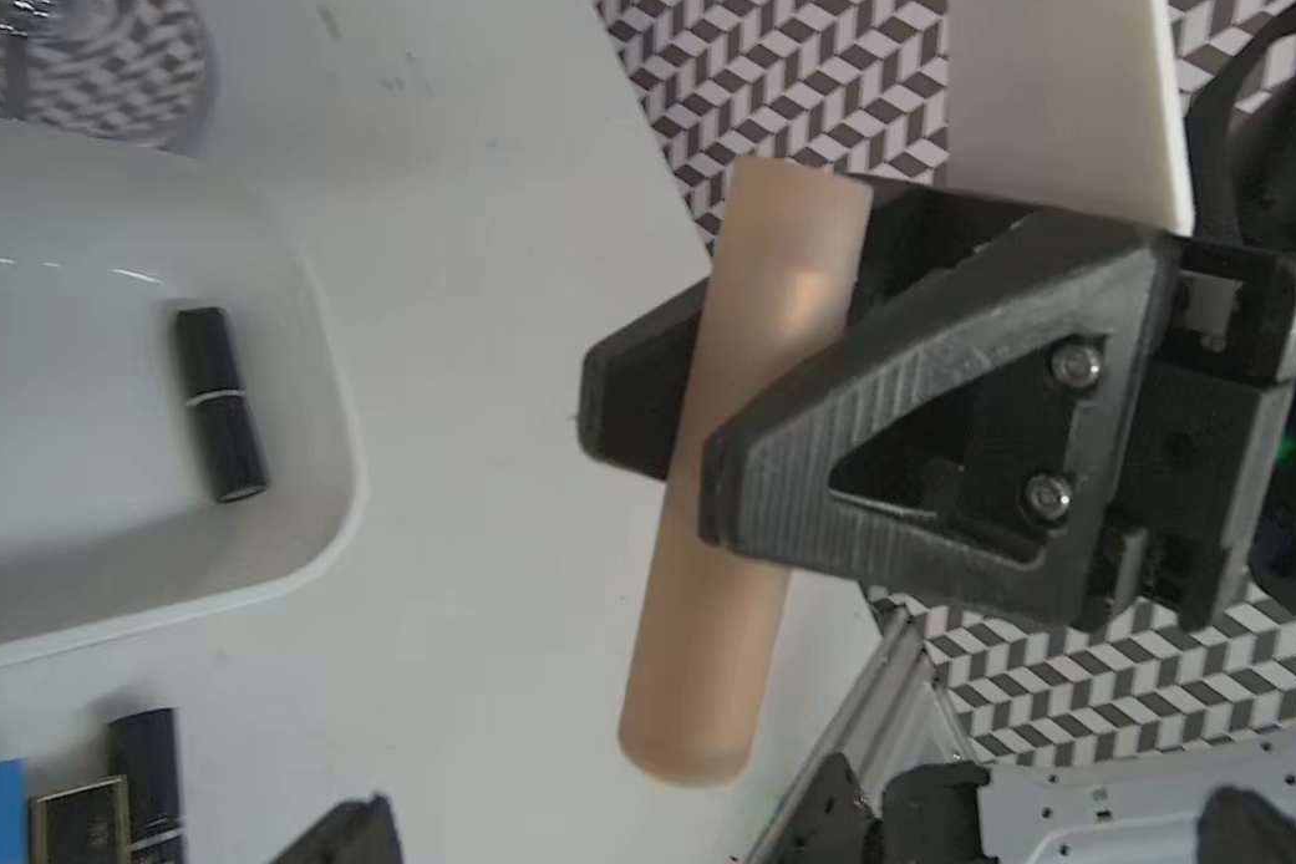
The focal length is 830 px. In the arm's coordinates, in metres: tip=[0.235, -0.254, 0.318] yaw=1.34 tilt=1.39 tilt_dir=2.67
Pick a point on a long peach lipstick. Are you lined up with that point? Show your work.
Long peach lipstick: at (697, 638)
Going straight down, the gripper lands: below the image
Offset right in the image ≈ 0.002 m
Offset up in the image ≈ 0.024 m
Image right, in the arm's axes = (cos(yaw), sin(yaw)) = (cos(1.34), sin(1.34)) = (0.229, 0.973)
Image up, in the arm's axes = (-sin(yaw), cos(yaw)) = (-0.973, 0.229)
Move = offset right * image right + offset up * image up = 0.002 * (0.229, 0.973) + 0.024 * (-0.973, 0.229) = (-0.023, 0.007) m
New position = tip + move = (0.235, -0.254) + (-0.023, 0.007) = (0.212, -0.247) m
Length of the move = sqrt((-0.023)^2 + 0.007^2) = 0.024 m
Lined up (within 0.02 m)? 0.024 >= 0.02, so no
